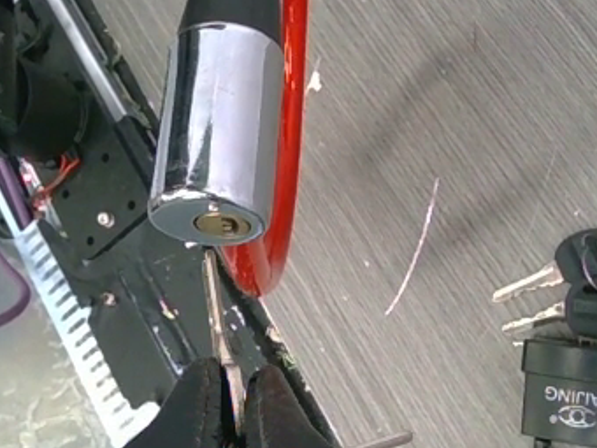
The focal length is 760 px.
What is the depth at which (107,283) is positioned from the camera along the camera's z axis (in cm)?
50.1

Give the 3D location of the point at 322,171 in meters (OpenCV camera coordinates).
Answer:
(0.013, -0.030, 0.453)

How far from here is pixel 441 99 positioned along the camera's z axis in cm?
42.8

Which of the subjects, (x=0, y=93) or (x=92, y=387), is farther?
(x=92, y=387)

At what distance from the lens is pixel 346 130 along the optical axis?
449mm

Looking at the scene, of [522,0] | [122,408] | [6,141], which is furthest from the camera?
[122,408]

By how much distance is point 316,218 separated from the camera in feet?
1.477

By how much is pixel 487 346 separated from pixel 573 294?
0.180ft

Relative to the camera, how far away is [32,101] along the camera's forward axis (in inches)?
18.28

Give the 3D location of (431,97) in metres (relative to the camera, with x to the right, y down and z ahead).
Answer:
(0.072, -0.069, 0.431)

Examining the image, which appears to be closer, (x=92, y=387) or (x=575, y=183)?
(x=575, y=183)

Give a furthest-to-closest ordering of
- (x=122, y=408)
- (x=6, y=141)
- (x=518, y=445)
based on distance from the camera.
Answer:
(x=122, y=408) > (x=6, y=141) > (x=518, y=445)

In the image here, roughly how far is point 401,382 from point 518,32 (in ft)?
0.643

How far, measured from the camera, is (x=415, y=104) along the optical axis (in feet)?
1.425

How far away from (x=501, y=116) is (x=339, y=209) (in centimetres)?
10.1

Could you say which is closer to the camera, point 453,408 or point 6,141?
point 453,408

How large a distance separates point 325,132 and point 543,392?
190 millimetres

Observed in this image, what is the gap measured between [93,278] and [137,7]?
0.609ft

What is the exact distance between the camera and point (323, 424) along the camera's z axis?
43.3cm

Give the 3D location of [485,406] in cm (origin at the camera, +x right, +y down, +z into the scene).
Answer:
(9.8, 9.6, 39.9)

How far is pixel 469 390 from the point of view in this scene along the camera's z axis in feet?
1.321

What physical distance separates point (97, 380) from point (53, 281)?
0.078 m

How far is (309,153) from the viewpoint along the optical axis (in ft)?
1.498
